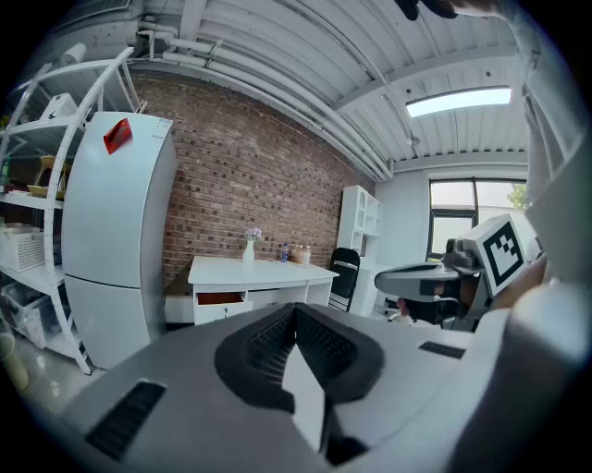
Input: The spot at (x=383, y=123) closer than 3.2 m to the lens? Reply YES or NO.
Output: YES
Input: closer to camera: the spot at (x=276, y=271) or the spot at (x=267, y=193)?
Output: The spot at (x=276, y=271)
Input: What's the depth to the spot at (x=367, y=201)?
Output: 2.09 m
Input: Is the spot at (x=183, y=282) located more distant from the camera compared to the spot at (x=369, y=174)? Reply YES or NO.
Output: NO
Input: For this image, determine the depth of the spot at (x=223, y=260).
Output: 1.12 m
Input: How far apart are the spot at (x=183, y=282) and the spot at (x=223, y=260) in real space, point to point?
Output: 0.44 m
